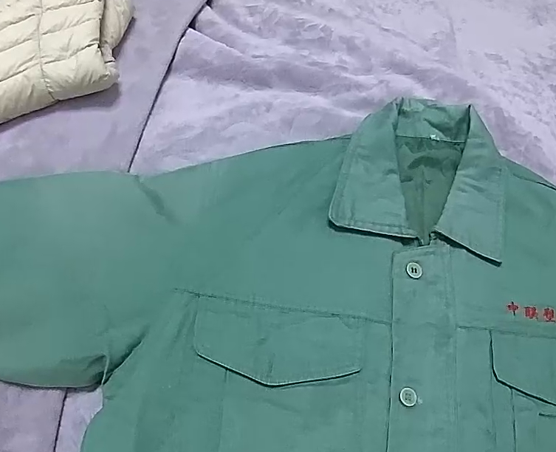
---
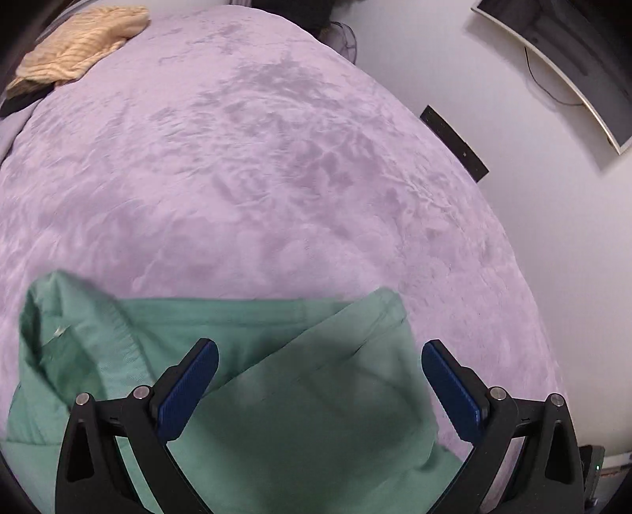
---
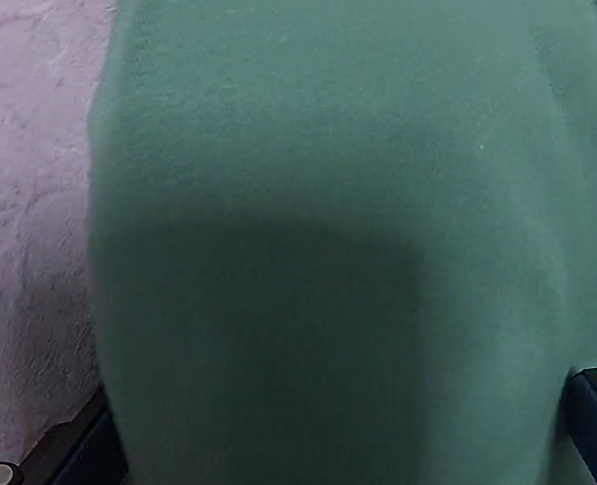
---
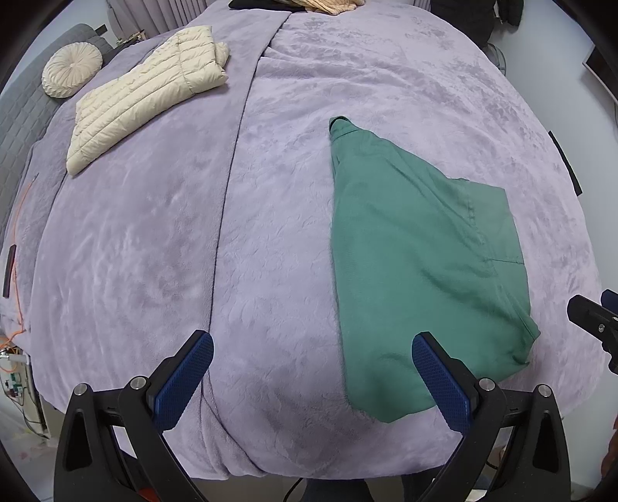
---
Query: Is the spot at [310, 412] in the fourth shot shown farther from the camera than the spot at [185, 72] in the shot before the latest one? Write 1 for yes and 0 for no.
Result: 1
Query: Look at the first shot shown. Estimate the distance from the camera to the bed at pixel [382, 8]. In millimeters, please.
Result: 635 mm.
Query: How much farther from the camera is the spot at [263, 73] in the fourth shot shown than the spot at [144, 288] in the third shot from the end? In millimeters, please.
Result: 236 mm.
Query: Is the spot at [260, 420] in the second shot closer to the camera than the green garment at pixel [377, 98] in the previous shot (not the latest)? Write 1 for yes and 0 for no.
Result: 0
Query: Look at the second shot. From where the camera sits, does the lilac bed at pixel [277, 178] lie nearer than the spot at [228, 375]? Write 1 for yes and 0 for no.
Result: 0
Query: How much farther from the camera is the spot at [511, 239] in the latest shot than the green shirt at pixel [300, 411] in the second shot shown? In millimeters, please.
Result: 96 mm.
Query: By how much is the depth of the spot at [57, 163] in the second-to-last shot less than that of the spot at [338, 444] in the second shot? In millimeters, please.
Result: 29 mm.
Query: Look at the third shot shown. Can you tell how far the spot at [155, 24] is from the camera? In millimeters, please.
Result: 82 mm.
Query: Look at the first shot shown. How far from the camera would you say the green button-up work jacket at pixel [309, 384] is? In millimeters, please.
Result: 305 mm.
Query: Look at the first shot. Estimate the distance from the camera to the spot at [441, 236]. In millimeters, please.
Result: 380 mm.
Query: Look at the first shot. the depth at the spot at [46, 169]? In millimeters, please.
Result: 414 mm.
